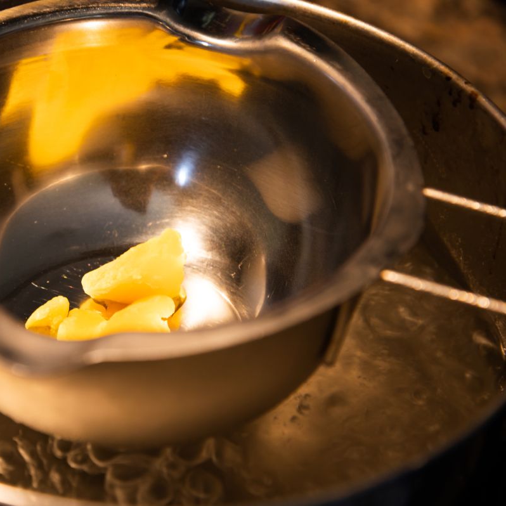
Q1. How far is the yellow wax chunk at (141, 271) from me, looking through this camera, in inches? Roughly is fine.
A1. 11 in

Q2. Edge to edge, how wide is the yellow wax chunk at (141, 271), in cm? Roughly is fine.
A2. 2 cm

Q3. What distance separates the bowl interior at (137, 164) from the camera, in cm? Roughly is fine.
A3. 32 cm

